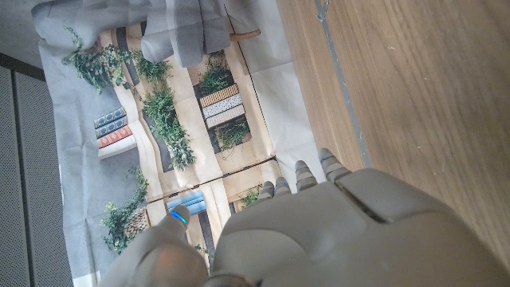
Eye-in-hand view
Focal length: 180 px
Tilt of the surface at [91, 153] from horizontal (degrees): 81
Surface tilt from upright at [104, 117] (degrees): 6
